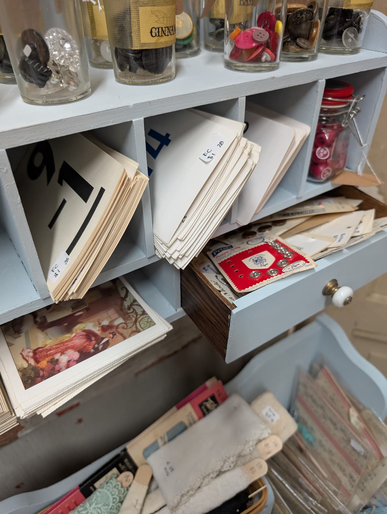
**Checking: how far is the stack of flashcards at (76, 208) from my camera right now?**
Looks like 37.1 cm.

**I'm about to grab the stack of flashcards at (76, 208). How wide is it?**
Best guess: 7.9 cm.

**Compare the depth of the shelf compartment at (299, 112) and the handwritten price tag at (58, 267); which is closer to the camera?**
That's the handwritten price tag.

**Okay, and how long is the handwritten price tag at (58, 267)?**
Around 2.2 cm long.

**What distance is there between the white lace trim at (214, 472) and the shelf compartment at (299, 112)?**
37.5 cm or so.

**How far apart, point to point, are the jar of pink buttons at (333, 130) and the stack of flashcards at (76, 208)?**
Around 24.3 cm, point to point.

